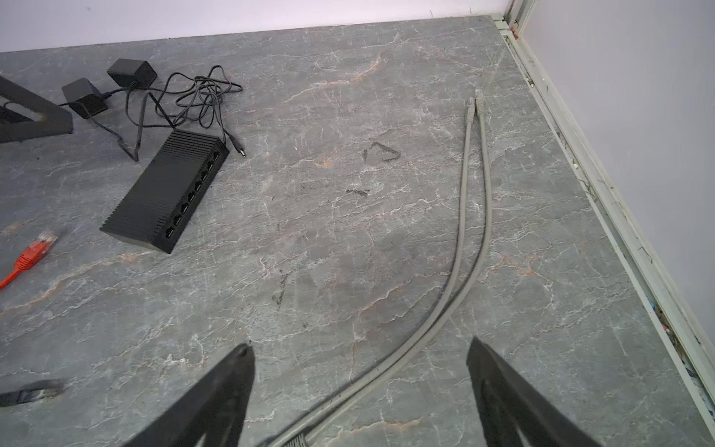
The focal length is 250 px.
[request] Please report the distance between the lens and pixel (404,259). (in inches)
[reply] 10.5 in
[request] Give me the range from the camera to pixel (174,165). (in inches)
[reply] 11.8 in
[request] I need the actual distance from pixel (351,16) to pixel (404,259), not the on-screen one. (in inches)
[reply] 17.9 in
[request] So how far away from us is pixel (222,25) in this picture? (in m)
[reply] 0.475 m
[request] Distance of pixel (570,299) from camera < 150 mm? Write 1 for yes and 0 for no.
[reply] 0
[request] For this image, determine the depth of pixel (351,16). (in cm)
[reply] 47.9 cm
